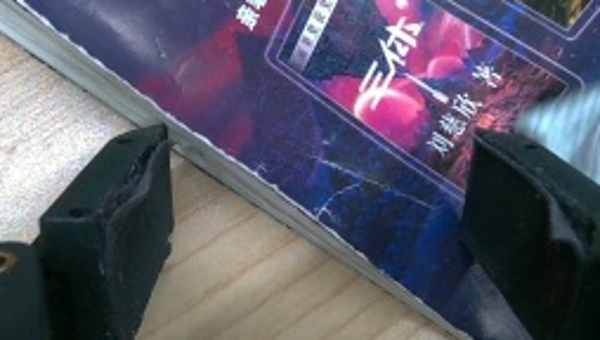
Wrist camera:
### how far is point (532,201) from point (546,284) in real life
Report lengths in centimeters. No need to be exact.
Somewhere around 1 centimeter.

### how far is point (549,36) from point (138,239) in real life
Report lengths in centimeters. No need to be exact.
Somewhere around 9 centimeters.

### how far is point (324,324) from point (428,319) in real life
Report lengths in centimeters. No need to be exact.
Somewhere around 2 centimeters.

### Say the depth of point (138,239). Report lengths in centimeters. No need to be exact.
Looks like 8 centimeters.

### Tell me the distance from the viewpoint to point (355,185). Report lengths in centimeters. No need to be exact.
It's 10 centimeters away.

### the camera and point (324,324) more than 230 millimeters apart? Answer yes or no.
no

